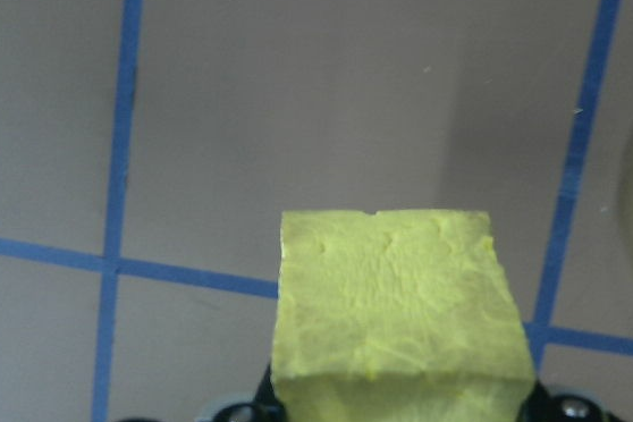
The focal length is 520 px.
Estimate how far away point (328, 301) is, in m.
0.132
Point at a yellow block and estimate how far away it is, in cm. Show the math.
Position in the image: (396, 323)
Endpoints: (276, 323), (521, 323)
Size in the image = 521 - 276 = 245 px
Physical size ~ 6.0 cm
Distance = focal length * physical size / size in the image = 520 * 6.0 / 245 = 12.7 cm
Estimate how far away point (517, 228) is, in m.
0.277
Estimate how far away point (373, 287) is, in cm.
13.6
